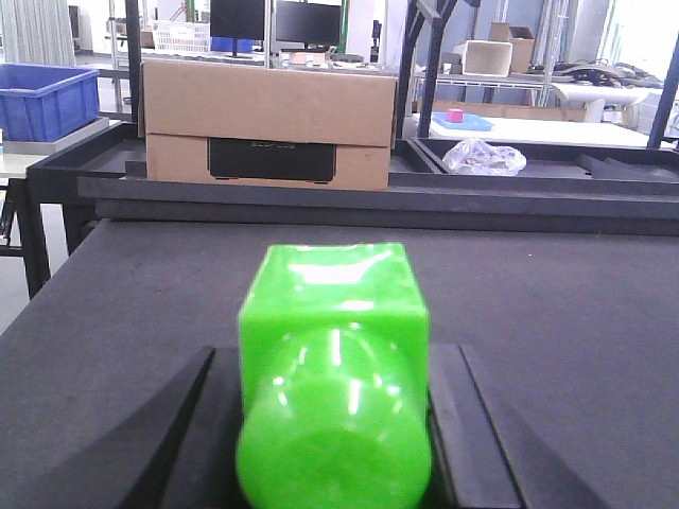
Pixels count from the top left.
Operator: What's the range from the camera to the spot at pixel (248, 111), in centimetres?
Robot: 93.4 centimetres from the camera.
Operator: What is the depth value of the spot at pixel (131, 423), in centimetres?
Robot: I'd say 8.5 centimetres.
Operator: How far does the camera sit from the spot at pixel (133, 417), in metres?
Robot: That's 0.087 metres.
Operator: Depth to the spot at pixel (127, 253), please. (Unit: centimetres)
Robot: It's about 84.8 centimetres away.
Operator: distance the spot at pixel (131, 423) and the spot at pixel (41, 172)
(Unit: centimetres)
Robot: About 136.3 centimetres, straight-line.
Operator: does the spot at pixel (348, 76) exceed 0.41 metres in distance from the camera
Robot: yes
